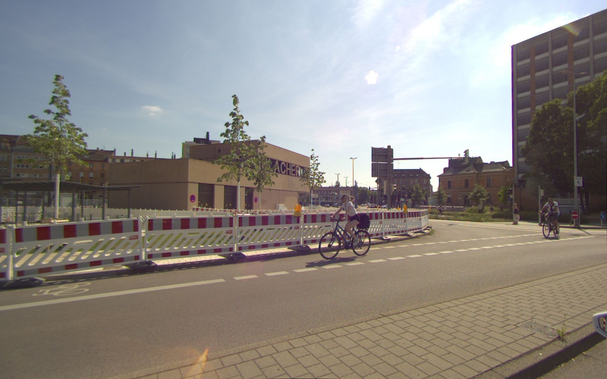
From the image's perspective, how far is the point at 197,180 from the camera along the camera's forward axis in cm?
2406

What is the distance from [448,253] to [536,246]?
3466 mm

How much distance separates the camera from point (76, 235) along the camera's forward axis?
6324mm

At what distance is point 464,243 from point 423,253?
2.81 metres

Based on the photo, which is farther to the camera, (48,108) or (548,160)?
(548,160)

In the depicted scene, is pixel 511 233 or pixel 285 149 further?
pixel 285 149

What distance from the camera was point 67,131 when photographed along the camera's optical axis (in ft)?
35.5

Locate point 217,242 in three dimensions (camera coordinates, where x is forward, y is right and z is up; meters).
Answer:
(11.39, -3.25, -1.76)

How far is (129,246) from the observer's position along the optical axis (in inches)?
429

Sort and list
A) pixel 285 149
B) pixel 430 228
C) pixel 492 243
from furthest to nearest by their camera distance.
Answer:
pixel 285 149 > pixel 430 228 > pixel 492 243

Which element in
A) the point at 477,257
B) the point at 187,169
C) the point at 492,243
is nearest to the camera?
the point at 477,257

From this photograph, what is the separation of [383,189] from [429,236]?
12.5 metres

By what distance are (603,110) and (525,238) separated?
38809 millimetres

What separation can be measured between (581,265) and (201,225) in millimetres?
8269

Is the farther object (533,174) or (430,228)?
(533,174)

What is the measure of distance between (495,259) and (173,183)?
2140 cm

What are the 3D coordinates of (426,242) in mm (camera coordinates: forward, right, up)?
(11006, 4266, -1733)

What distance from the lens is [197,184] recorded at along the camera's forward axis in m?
24.2

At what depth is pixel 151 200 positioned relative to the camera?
954 inches

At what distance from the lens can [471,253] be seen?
8.52 m

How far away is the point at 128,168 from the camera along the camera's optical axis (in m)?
25.4

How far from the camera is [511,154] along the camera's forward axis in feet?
240

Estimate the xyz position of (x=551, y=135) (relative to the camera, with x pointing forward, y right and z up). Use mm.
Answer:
(44449, 35078, 7802)
